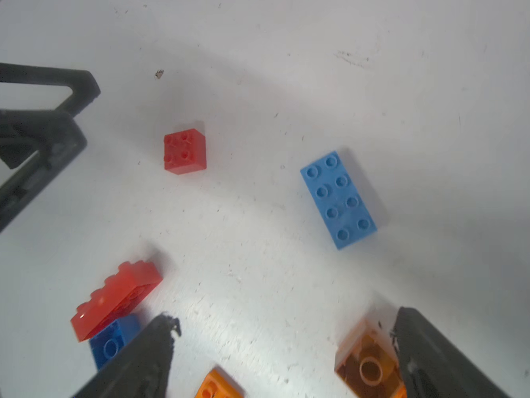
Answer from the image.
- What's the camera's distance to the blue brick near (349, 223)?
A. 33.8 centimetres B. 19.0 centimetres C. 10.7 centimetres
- B
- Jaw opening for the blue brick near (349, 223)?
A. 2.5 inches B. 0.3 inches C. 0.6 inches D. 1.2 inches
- D
